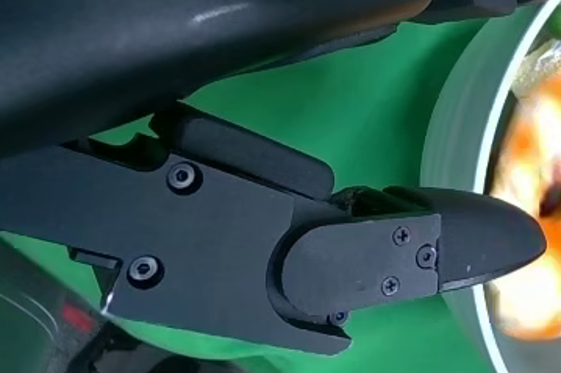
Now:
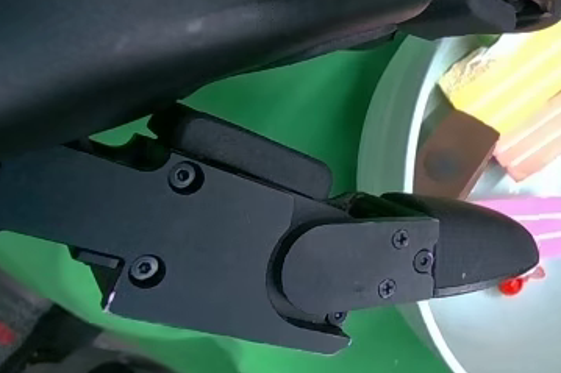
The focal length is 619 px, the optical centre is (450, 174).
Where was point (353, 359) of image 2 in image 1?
out of view
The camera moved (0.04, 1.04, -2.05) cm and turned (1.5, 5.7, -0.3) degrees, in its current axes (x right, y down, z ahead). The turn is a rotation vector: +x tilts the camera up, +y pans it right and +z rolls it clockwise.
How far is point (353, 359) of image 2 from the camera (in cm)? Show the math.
Same point in image 1: out of view, so can't triangulate
Depth ≈ 30.5 cm
